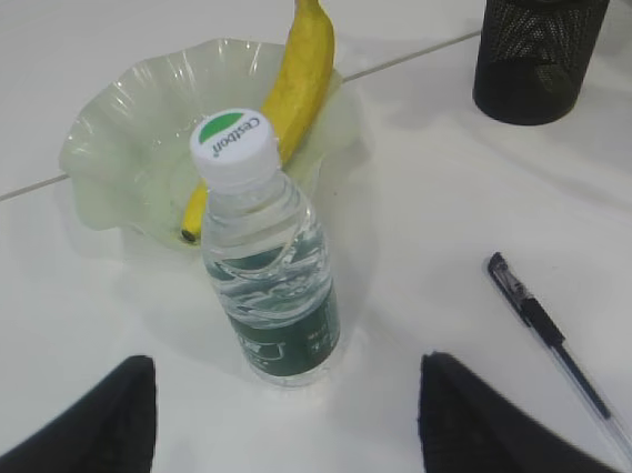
Am I, at my fingertips, closer than 20 cm to the plate near 121,167? Write 1 for yes and 0 for no. 0
Up or down, and how much, to bring the fingers in line with the banana near 287,89 in the wrist camera picture? 3.7 cm up in the wrist view.
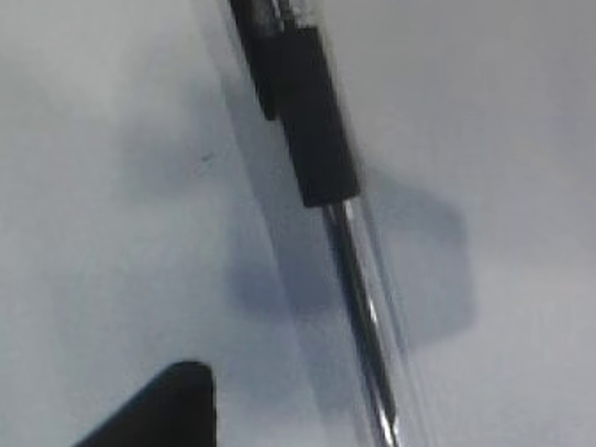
Am I, at my fingertips, closer than 2 cm to the pen near 321,203? Write 1 for yes and 0 for no. 0
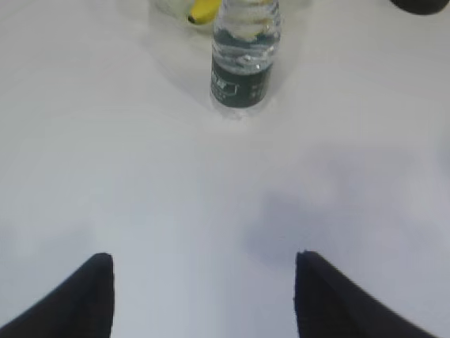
Am I, at my fingertips, closer than 17 cm to the bottle near 244,55? Write 1 for yes and 0 for no. 0
